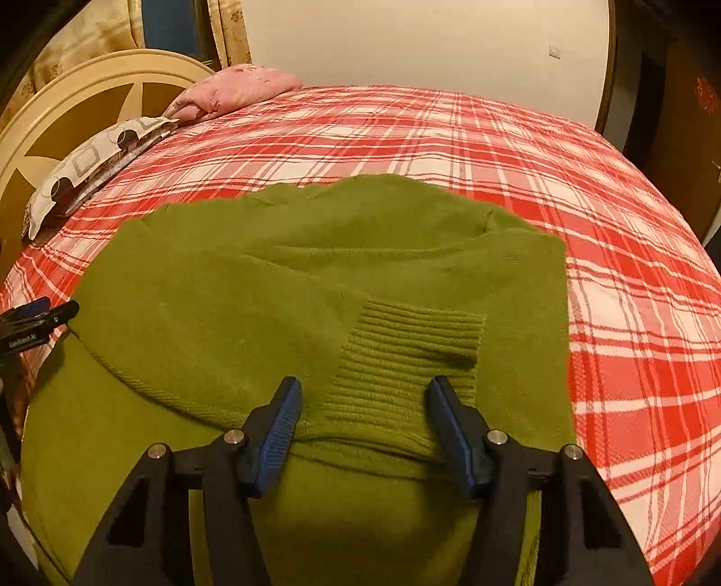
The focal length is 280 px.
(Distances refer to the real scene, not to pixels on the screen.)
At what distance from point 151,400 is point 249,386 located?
0.217 ft

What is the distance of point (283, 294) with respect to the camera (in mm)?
147

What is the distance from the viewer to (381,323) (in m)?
0.130

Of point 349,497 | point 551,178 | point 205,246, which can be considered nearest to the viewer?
point 349,497

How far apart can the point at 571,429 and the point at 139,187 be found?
0.617m

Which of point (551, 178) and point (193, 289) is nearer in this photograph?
point (193, 289)

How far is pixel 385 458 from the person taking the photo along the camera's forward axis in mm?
96

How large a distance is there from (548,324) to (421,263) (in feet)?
0.265

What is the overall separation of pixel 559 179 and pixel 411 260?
278mm

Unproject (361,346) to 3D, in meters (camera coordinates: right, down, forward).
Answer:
(-0.001, 0.016, 0.124)

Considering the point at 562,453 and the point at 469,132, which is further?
the point at 469,132

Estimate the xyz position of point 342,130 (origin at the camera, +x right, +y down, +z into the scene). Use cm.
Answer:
(-3.2, -28.8, 37.6)

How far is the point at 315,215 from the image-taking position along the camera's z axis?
0.194 metres

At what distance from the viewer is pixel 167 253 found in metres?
0.180

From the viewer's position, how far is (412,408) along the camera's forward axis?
0.348 feet

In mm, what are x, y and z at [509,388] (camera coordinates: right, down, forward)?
(63, 33, 103)

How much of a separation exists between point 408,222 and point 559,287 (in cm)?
10.7

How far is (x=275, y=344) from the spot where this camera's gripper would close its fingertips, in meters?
0.048

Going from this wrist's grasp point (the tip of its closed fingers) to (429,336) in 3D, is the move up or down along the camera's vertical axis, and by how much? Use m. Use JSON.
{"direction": "up", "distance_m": 0.025}

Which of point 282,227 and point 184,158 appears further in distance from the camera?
point 184,158

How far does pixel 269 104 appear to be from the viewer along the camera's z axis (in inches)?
25.50

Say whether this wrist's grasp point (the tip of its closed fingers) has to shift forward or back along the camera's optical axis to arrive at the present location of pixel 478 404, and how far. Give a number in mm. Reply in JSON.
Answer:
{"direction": "back", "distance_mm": 27}

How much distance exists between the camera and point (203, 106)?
0.639 meters

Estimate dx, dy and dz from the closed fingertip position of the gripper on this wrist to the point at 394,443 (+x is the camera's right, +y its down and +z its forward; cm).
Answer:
(1.1, 1.4, -3.3)

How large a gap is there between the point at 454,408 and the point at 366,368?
0.139 feet

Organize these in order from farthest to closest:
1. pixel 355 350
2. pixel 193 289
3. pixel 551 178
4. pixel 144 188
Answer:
1. pixel 144 188
2. pixel 551 178
3. pixel 193 289
4. pixel 355 350

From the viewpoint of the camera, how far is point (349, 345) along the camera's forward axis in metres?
0.125
